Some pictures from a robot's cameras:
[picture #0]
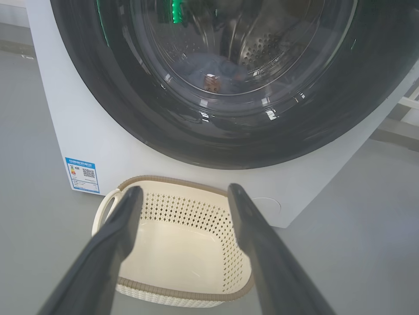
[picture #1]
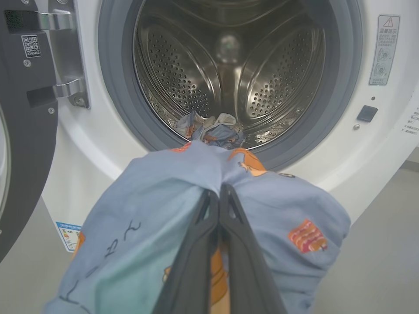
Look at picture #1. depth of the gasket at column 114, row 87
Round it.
28cm

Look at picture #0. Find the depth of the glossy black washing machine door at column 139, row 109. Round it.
33cm

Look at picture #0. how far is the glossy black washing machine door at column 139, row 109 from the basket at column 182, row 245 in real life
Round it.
33cm

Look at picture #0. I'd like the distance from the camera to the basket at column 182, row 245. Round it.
50cm

